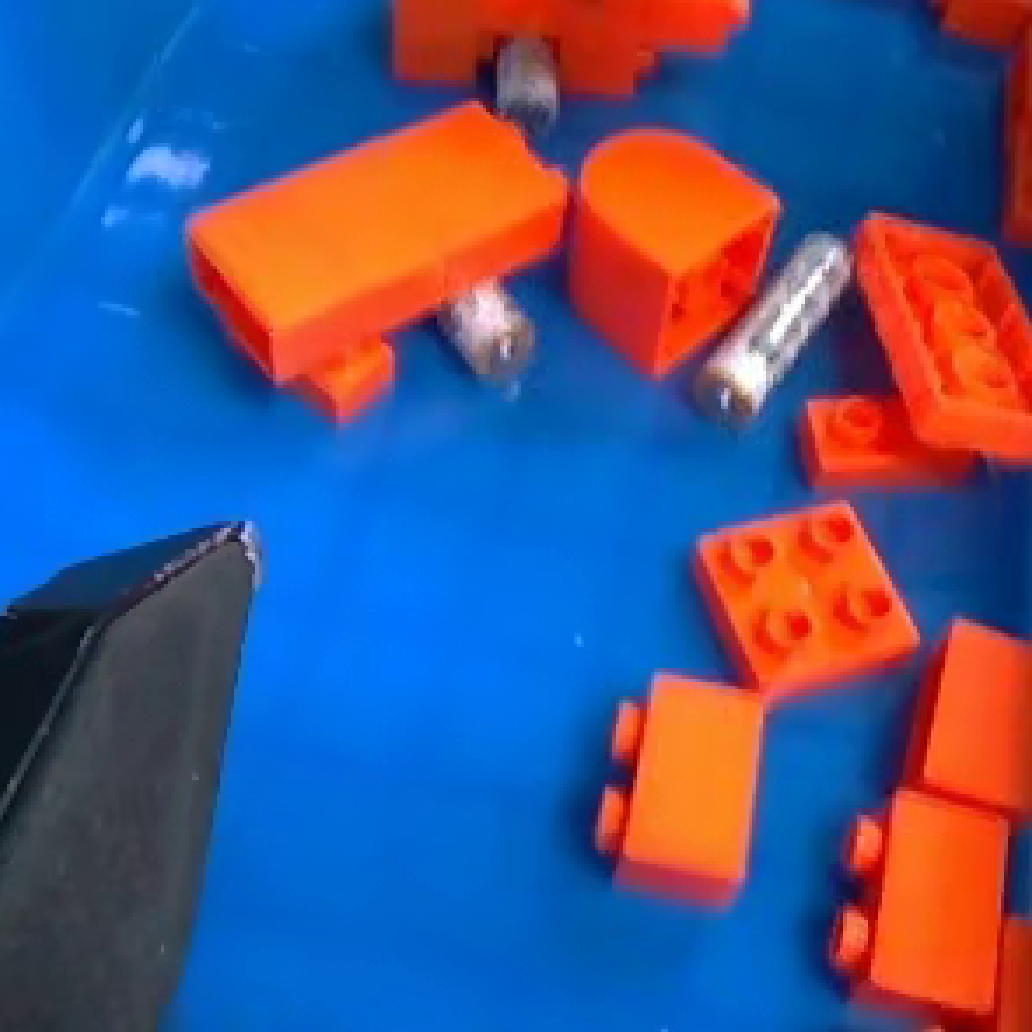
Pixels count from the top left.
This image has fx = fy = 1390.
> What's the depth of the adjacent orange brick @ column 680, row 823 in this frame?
Maybe 201 mm.
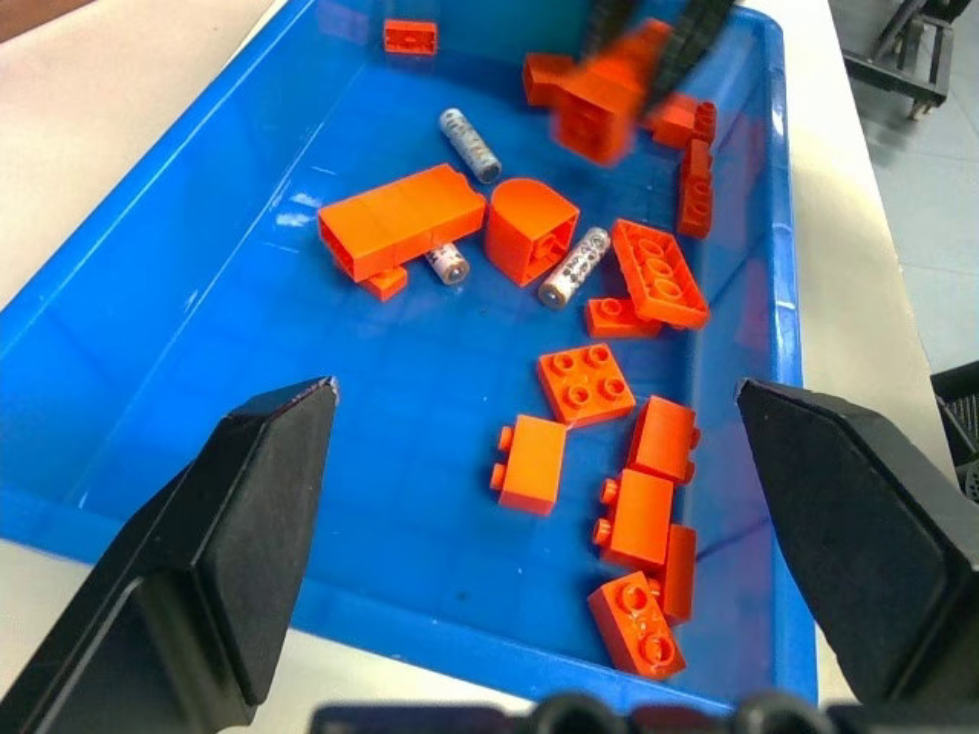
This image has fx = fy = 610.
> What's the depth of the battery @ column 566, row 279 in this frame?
Maybe 249 mm.
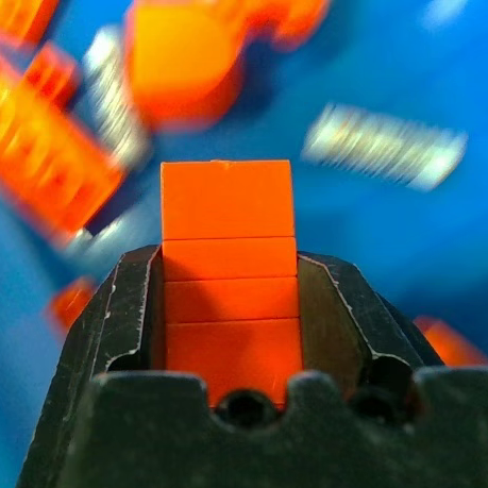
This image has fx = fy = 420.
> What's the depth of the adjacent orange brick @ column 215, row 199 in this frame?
Maybe 105 mm.
